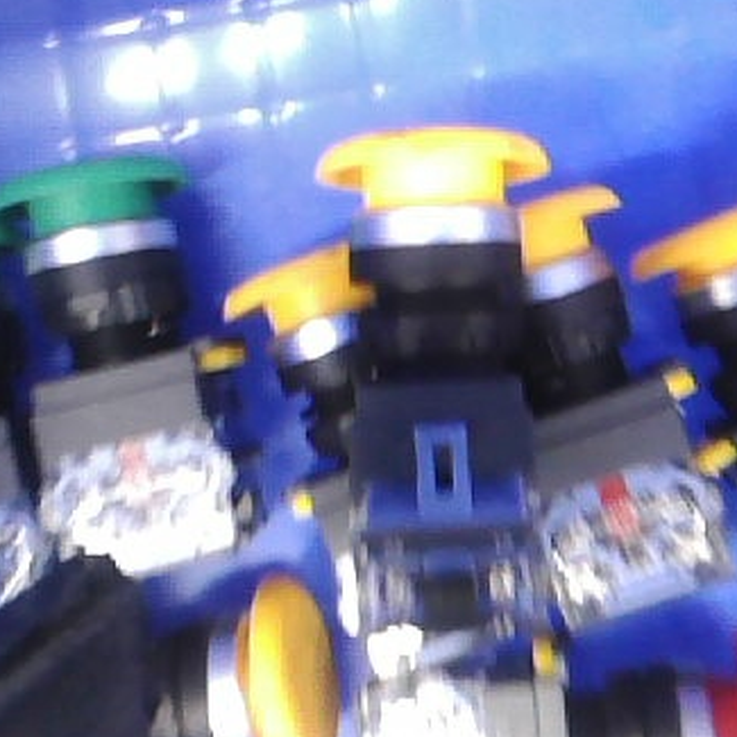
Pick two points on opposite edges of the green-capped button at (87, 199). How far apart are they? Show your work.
True span ≈ 1.2 cm
Opposite edges: (80, 161), (92, 224)
Span in the image = √((92 − 80)² + (224 − 161)²) = 64 px
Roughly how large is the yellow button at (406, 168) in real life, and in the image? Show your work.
True span ≈ 3.8 cm
Opposite edges: (318, 173), (547, 160)
Span in the image = √((547 − 318)² + (173 − 160)²) = 229 px
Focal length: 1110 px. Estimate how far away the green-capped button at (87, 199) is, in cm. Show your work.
Depth = focal length × true span / span in the image = 1110 × 1.2 / 64 = 20.8 cm
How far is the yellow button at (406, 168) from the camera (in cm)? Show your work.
Depth = focal length × true span / span in the image = 1110 × 3.8 / 229 = 18.4 cm
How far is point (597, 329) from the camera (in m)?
0.205
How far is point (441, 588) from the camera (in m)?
0.171
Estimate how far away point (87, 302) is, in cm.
21.0
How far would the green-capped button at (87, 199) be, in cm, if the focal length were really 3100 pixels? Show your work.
Depth = focal length × true span / span in the image = 3100 × 1.2 / 64 = 58.1 cm
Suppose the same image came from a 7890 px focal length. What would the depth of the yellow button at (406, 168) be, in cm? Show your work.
Depth = focal length × true span / span in the image = 7890 × 3.8 / 229 = 130.9 cm
